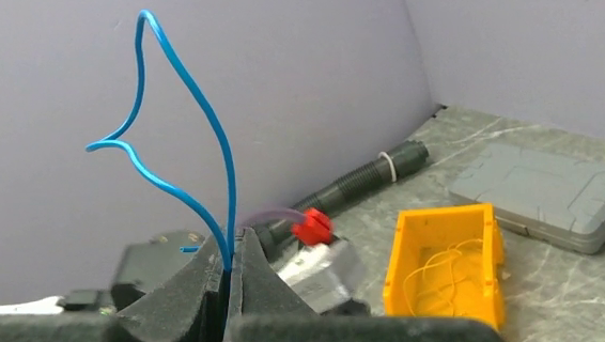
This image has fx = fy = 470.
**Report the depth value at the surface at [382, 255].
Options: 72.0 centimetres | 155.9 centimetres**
72.0 centimetres

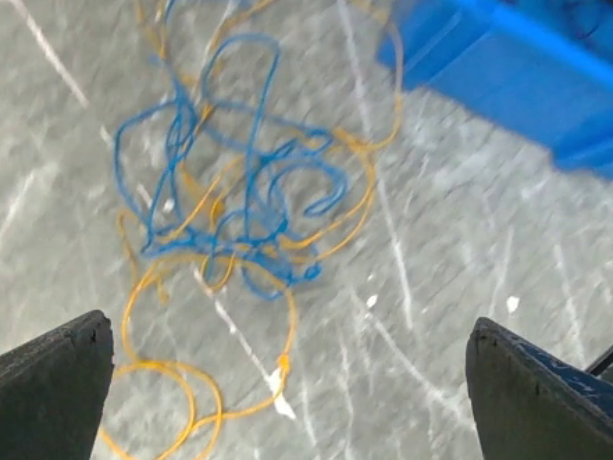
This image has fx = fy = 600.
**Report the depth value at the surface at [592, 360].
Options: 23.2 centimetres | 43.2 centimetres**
43.2 centimetres

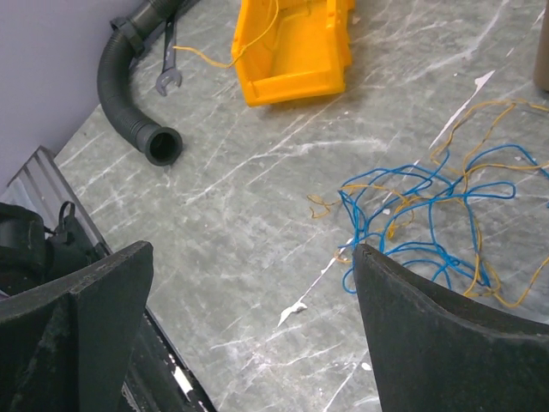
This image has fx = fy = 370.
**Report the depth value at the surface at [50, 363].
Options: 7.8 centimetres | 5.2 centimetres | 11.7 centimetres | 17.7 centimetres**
7.8 centimetres

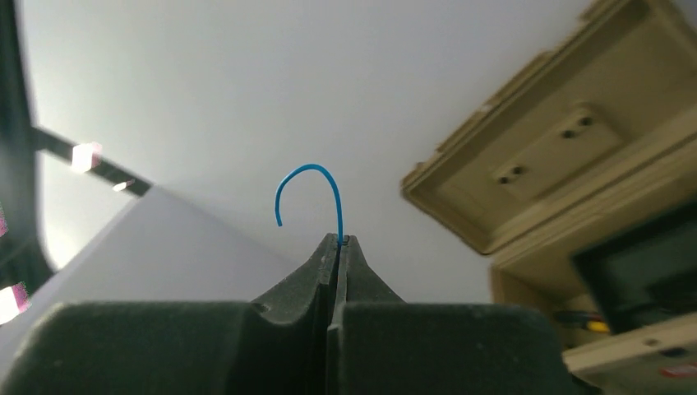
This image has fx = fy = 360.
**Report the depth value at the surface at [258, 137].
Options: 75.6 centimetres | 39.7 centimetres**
75.6 centimetres

